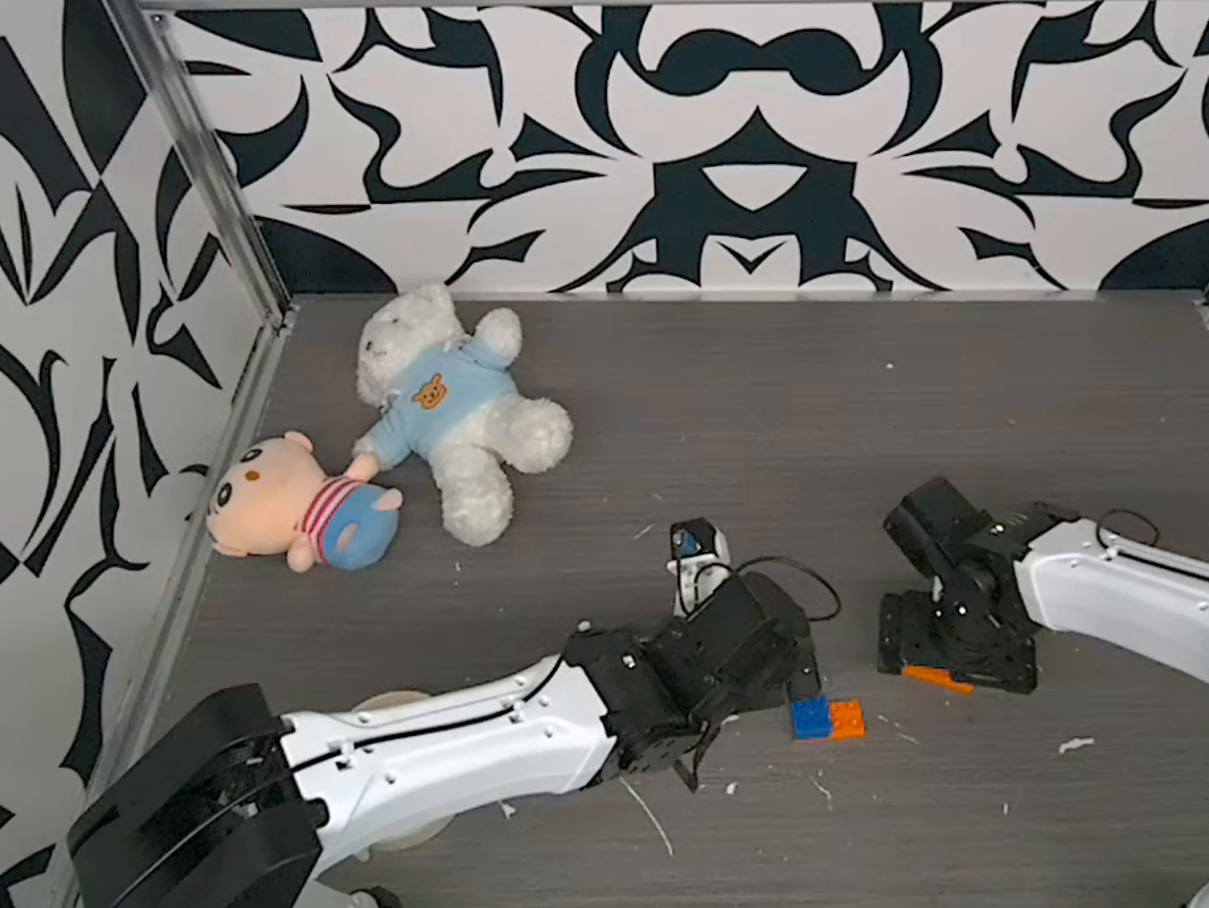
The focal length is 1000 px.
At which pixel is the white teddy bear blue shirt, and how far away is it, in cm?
(470, 424), 101.6 cm
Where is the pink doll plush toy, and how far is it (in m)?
(349, 522), 0.937 m
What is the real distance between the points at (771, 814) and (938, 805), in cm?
14.2
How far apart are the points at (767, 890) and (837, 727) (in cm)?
14.6
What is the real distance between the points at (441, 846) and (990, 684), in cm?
47.2
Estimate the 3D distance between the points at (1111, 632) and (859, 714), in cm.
34.1
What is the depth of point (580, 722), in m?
0.549
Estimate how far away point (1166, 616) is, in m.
0.561
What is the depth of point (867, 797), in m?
0.859
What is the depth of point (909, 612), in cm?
84.5
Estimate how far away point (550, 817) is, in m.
0.847
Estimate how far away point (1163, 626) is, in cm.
56.4
